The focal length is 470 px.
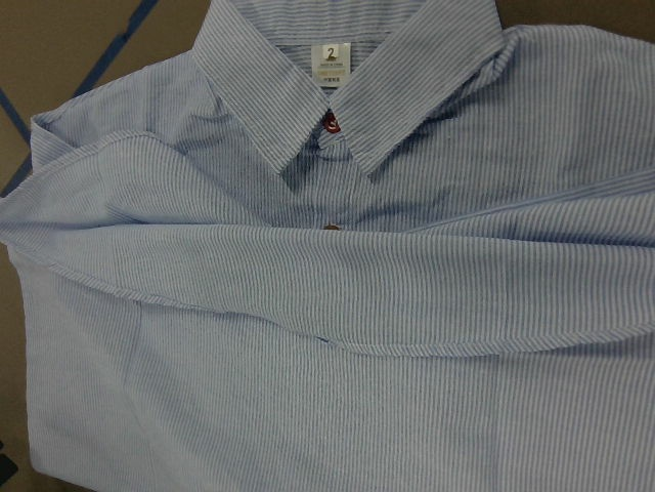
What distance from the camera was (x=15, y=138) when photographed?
38.0 cm

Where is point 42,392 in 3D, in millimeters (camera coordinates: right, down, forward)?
(-252, 130, 415)

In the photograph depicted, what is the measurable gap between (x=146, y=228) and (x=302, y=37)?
6.64 inches

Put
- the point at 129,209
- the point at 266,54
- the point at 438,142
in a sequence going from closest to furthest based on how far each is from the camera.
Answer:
the point at 438,142 < the point at 266,54 < the point at 129,209

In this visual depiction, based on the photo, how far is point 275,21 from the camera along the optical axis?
29.0cm

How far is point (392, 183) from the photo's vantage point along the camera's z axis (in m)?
0.28

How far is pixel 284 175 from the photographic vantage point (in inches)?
11.72

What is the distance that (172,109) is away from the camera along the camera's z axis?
0.992 ft

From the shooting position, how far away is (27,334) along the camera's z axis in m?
0.42

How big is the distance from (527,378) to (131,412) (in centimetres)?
28.8

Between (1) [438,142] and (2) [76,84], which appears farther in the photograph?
(2) [76,84]

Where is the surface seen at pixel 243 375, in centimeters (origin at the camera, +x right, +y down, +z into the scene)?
(-5.8, 8.9, 32.1)

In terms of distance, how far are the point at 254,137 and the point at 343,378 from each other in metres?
0.16

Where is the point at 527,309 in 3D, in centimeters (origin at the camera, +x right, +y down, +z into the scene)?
(10.2, 3.3, 24.4)

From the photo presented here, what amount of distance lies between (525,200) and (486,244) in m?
0.03

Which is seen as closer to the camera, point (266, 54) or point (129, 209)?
point (266, 54)

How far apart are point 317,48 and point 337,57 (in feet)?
0.05

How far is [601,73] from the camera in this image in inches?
9.10

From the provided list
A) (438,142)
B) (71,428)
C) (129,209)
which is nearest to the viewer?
(438,142)

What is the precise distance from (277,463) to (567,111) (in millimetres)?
276

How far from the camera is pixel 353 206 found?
0.28 metres

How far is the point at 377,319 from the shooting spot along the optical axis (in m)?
0.28

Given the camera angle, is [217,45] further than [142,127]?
No
